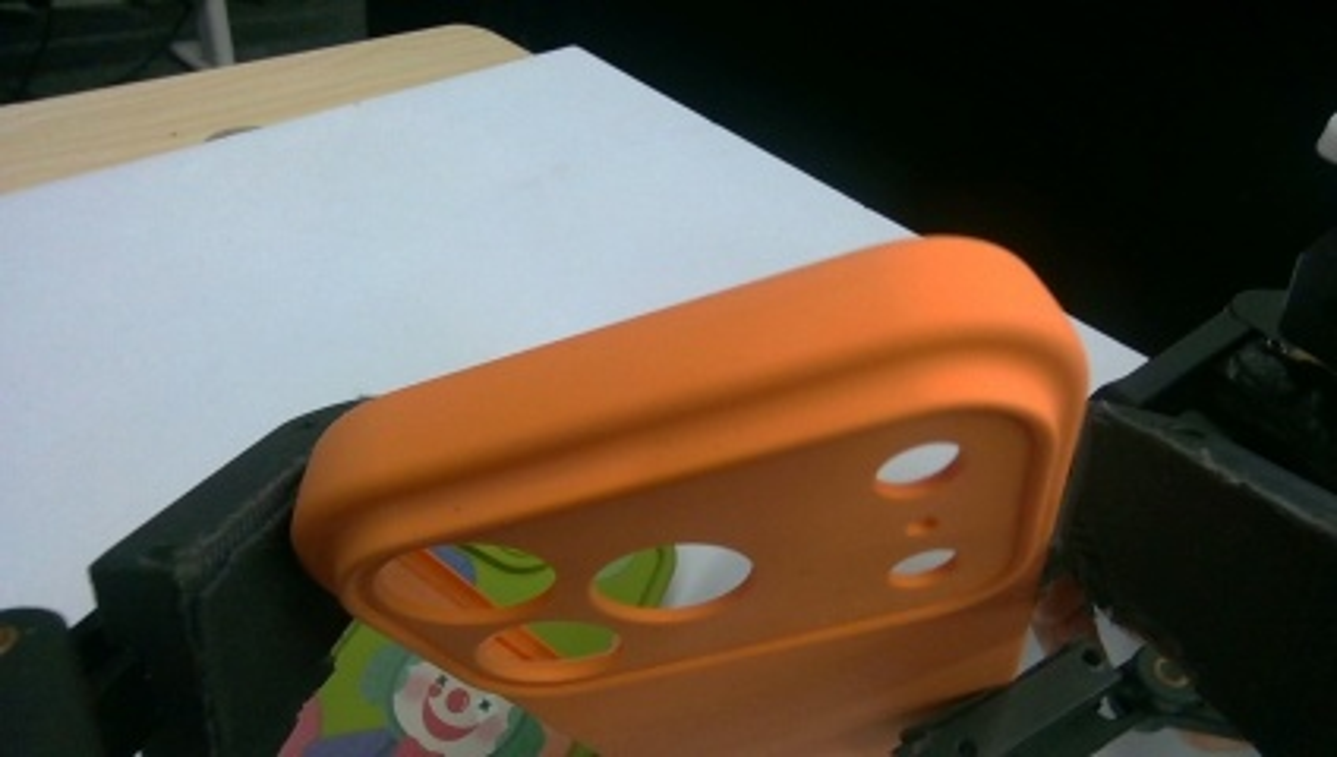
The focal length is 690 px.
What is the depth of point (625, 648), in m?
0.091
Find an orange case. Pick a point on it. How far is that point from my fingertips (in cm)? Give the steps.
Where the fingertips would meet: pixel (726, 424), depth ≈ 11.4 cm
Orange case: pixel (704, 424), depth ≈ 5.9 cm
Forward = object depth - fingertip depth = 5.9 - 11.4 = -5.5 cm
Right of the fingertips ≈ -0.6 cm
Down from the fingertips ≈ -0.4 cm
Total distance = √(forward² + right² + down²) = √((-5.5)² + (-0.6)² + (-0.4)²) = 5.5 cm
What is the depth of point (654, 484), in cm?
6.1
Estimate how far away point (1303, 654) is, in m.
0.061
